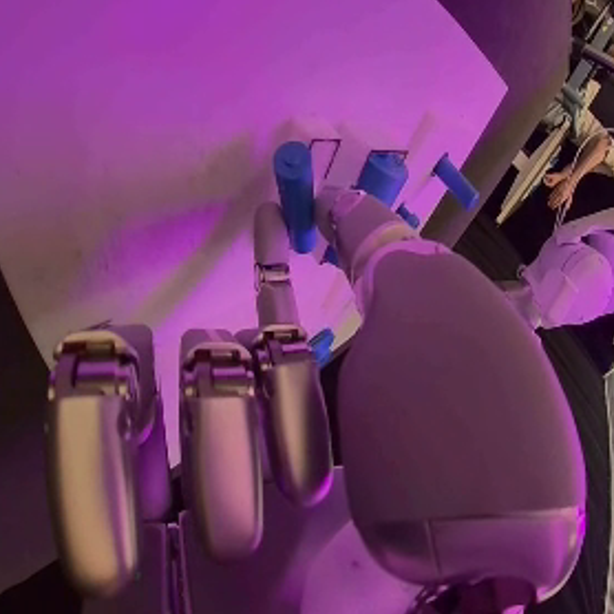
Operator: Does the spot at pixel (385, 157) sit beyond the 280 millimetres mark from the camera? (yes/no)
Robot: No
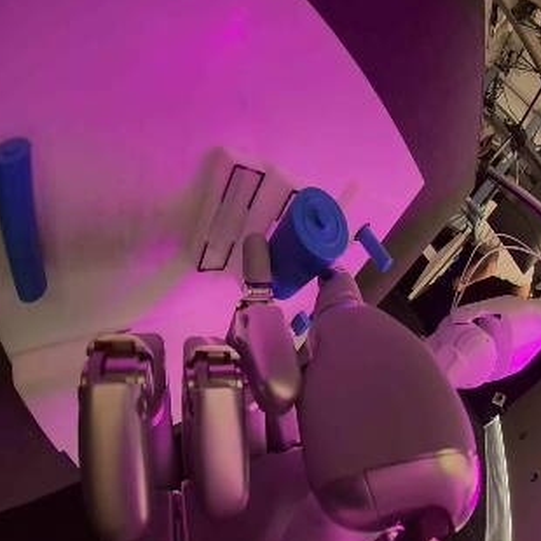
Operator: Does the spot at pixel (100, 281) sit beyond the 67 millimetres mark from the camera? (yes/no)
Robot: Yes
